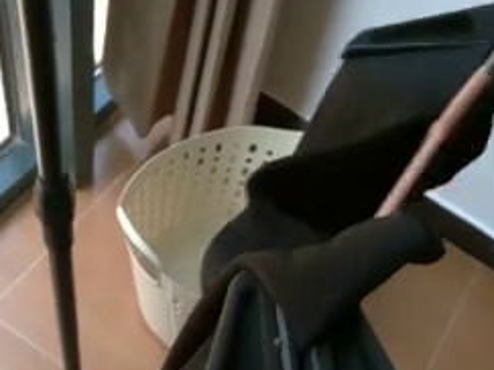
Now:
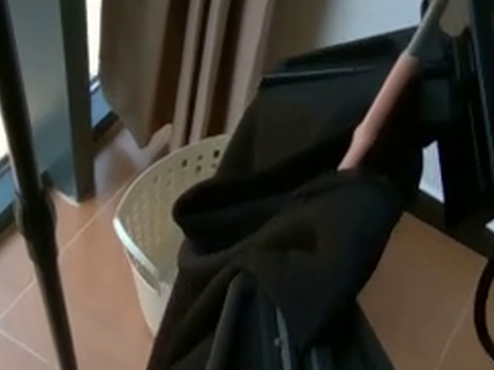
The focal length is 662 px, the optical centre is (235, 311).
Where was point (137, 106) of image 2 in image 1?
[139, 95]
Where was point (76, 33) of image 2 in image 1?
[83, 19]
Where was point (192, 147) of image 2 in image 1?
[194, 140]
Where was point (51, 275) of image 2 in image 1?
[65, 262]
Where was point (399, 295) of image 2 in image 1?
[394, 295]
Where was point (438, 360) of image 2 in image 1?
[430, 361]
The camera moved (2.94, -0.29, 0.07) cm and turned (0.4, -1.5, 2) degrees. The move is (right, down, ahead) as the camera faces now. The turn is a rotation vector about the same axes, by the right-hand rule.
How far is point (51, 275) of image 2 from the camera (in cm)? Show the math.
Same point in image 1: (65, 262)
Lens distortion: small
Corrected for the turn = (65, 262) rotated by (-0.4, 1.5, -2) degrees = (82, 273)
Shift in x = 82 − 51 = 31 px
Pixels from centre = 82 − 235 = -153 px
Depth = (focal length × move right − pixels from centre × move ahead) ÷ shift = (662 × 2.94 − (-153) × 0.07) ÷ 31 = (1946.28 − (-10.71)) ÷ 31 = 1956.99 ÷ 31 = 63.1 cm
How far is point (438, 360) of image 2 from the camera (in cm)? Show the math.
Same point in image 1: (430, 361)
Lens distortion: small
Corrected for the turn = (430, 361) rotated by (-0.4, 1.5, -2) degrees = (451, 359)
Shift in x = 451 − 438 = 13 px
Pixels from centre = 451 − 235 = 216 px
Depth = (focal length × move right − pixels from centre × move ahead) ÷ shift = (662 × 2.94 − 216 × 0.07) ÷ 13 = (1946.28 − 15.12) ÷ 13 = 1931.16 ÷ 13 = 148.6 cm
